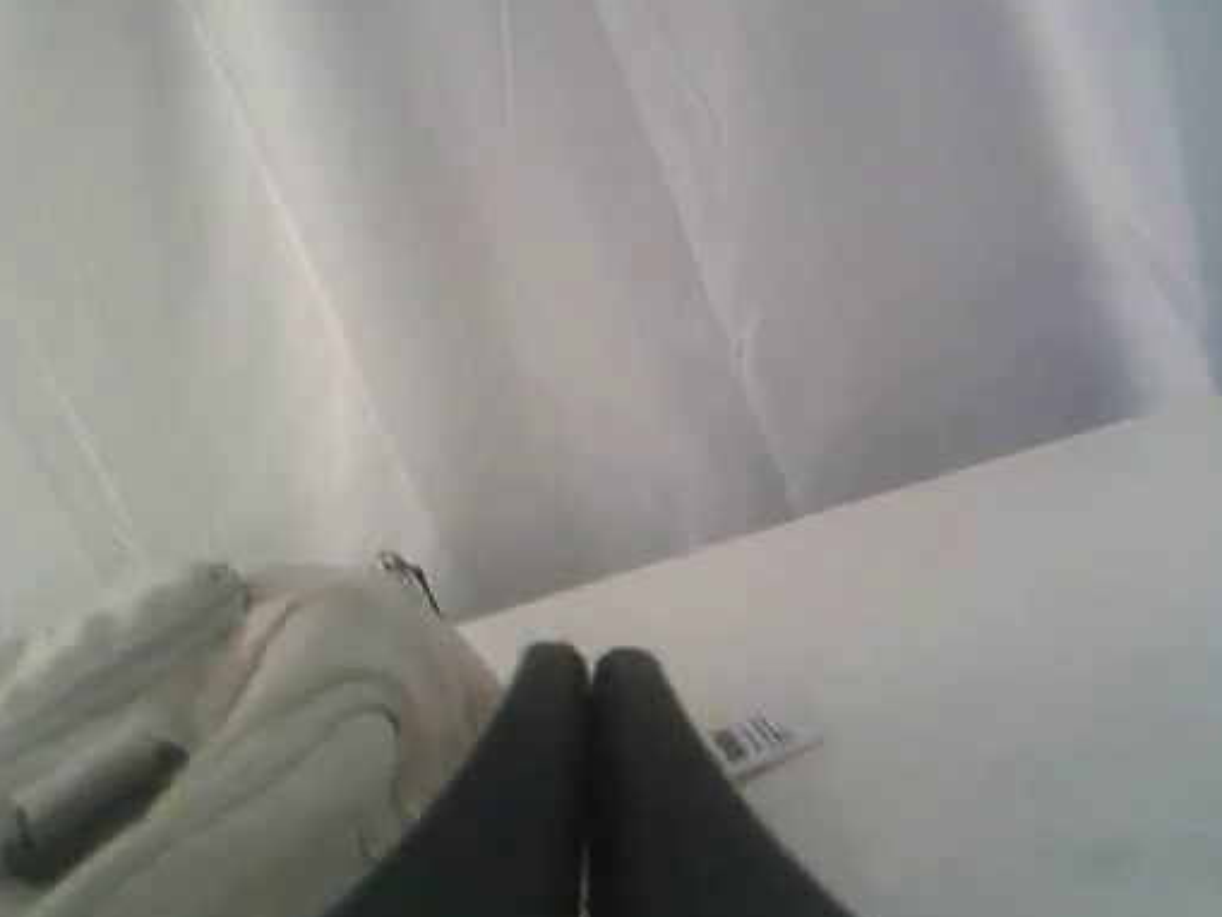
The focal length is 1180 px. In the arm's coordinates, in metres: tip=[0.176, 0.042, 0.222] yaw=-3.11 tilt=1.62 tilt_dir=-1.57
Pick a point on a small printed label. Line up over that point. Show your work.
Small printed label: pixel (762, 738)
Going straight down, the gripper lands: below the image
Offset right in the image ≈ -0.011 m
Offset up in the image ≈ 0.363 m
Image right, in the arm's axes = (cos(yaw), sin(yaw)) = (cos(-3.11), sin(-3.11)) = (-1.000, -0.032)
Image up, in the arm's axes = (-sin(yaw), cos(yaw)) = (0.032, -1.000)
Move = offset right × image right + offset up × image up = -0.011 × (-1.000, -0.032) + 0.363 × (0.032, -1.000) = (0.023, -0.363) m
Target = tip + move = (0.176, 0.042) + (0.023, -0.363) = (0.199, -0.321) m
Length of the move = √(0.023² + (-0.363)²) = 0.364 m
Lined up before the move (within 0.02 m)? 0.364 ≥ 0.02, so no
